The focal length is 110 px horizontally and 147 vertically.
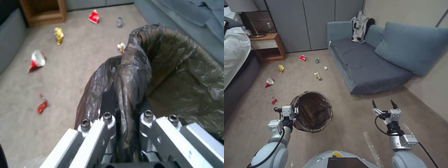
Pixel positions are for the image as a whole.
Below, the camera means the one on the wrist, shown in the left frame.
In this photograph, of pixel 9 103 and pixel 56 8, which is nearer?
pixel 9 103

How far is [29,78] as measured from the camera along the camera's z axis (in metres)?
0.739

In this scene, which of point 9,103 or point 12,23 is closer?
point 9,103

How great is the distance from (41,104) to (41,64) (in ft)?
1.077

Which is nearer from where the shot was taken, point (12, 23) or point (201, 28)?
point (201, 28)

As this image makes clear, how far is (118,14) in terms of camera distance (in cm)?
144.2

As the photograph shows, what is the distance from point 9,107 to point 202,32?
1073mm

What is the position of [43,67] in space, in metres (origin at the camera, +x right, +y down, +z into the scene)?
(-0.486, -0.100, 0.814)

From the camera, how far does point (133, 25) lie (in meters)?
1.229

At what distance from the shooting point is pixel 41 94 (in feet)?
2.131

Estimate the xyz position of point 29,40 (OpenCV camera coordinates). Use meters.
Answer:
(-0.769, -0.322, 1.071)

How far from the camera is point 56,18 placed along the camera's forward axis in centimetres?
133.5

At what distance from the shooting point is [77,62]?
2.745 feet

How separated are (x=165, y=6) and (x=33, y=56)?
1.040 meters

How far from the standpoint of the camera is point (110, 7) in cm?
163.3

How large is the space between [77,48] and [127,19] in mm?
714

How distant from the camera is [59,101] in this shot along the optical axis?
615 mm

